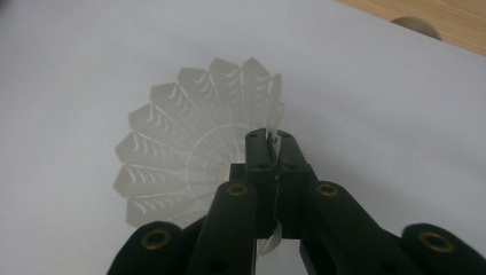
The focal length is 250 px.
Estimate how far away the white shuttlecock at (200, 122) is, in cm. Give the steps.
Actual span ≈ 13.4 cm
Edge pixels: (126, 212), (254, 60)
Apparent span = √((254 − 126)² + (212 − 60)²) = 199 px
Distance = focal length × actual span / apparent span = 250 × 13.4 / 199 = 16.8 cm
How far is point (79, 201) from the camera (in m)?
0.153
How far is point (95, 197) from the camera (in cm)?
15.4
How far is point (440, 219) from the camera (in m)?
0.153
